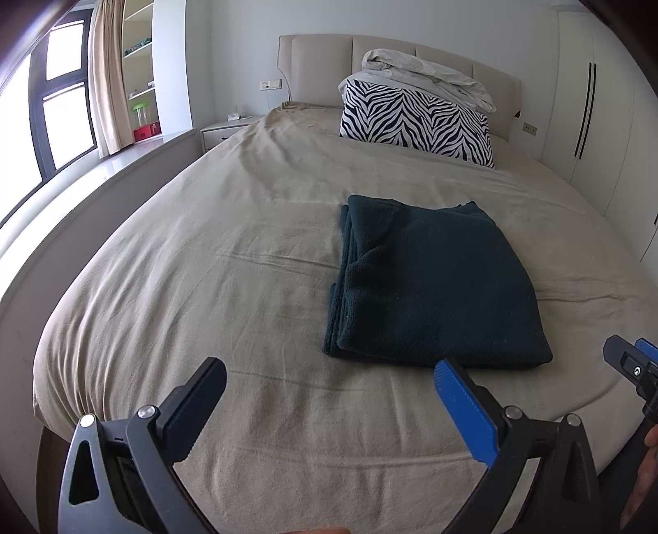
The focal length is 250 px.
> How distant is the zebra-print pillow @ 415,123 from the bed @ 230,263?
81.5cm
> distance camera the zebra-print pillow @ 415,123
72.2cm
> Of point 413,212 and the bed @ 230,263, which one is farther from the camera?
point 413,212
